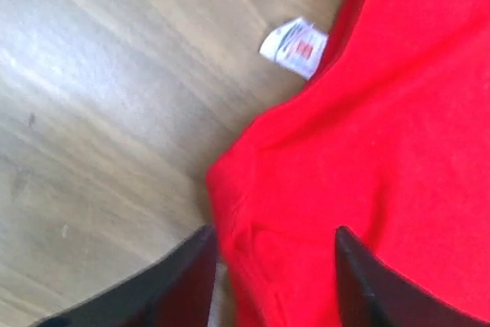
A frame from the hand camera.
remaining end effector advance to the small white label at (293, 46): 0.118 m
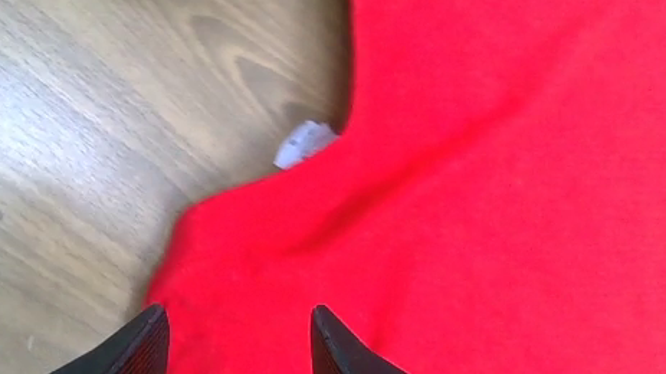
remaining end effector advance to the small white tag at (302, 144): 0.109 m
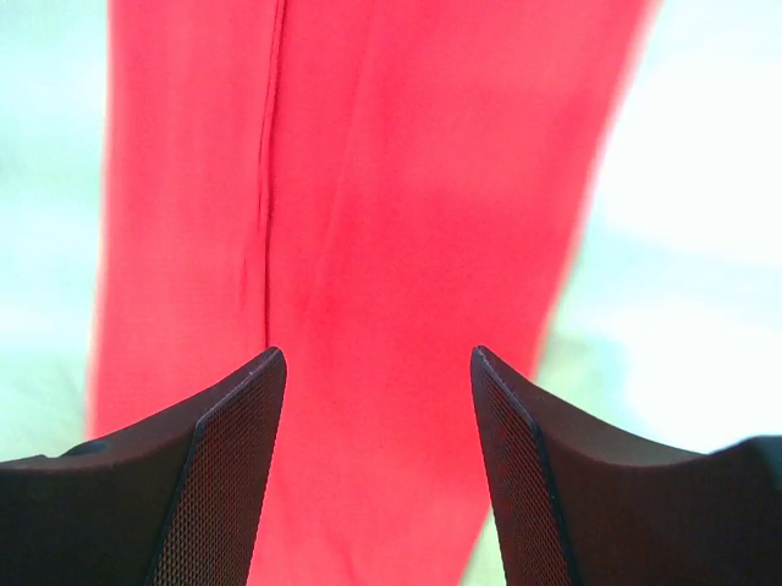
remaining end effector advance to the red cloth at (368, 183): 0.107 m
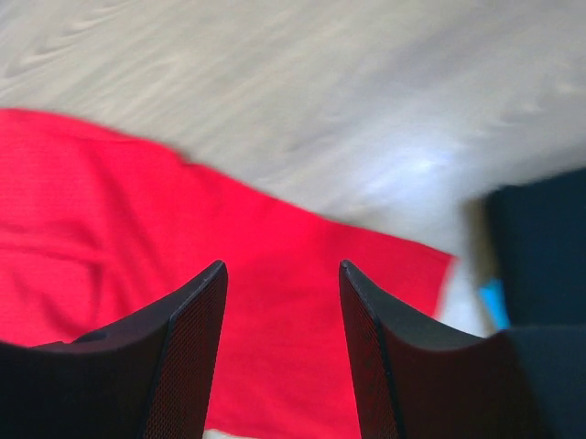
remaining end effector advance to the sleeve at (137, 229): 0.097 m
